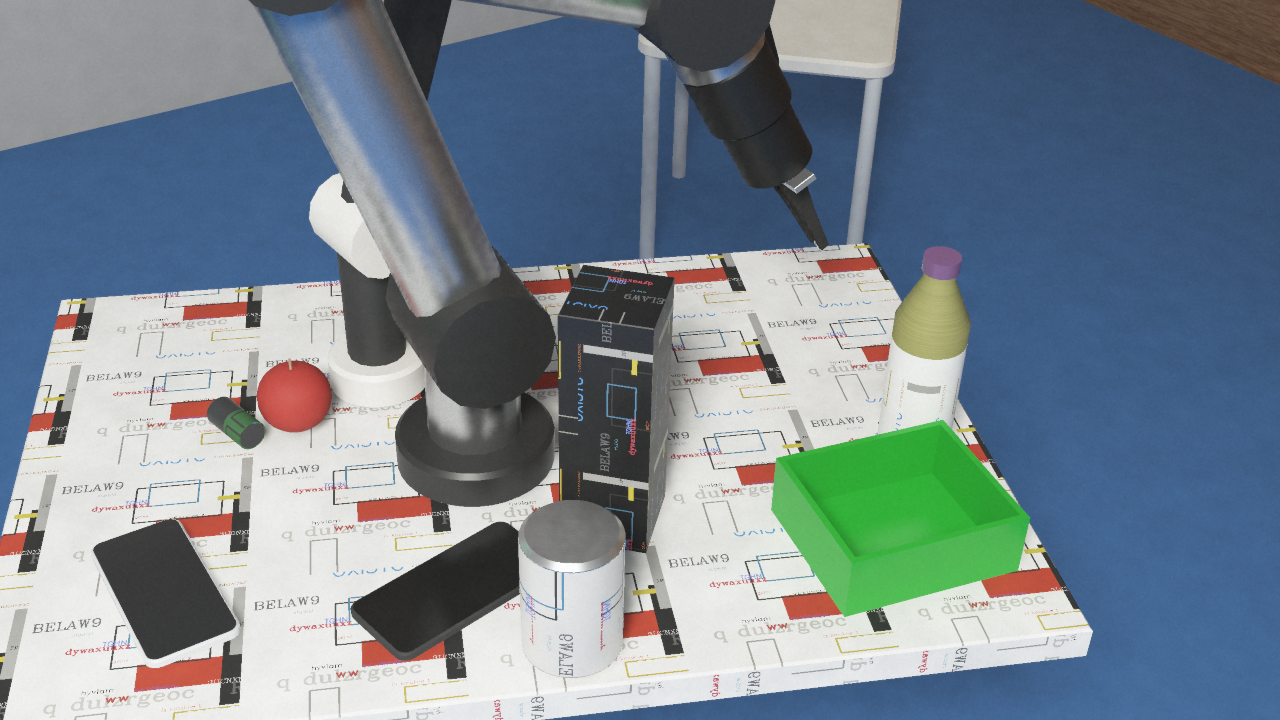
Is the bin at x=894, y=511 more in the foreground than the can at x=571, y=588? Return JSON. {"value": false}
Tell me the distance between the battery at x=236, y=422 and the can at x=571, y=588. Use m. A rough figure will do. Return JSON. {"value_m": 0.4}
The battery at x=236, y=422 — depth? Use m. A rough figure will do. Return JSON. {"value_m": 1.3}
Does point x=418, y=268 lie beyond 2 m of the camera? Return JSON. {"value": false}
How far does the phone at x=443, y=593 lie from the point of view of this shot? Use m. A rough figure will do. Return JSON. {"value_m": 1.1}
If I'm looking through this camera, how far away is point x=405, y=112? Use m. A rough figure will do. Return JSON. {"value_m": 1.0}
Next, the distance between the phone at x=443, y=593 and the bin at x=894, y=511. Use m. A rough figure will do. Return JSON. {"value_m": 0.4}
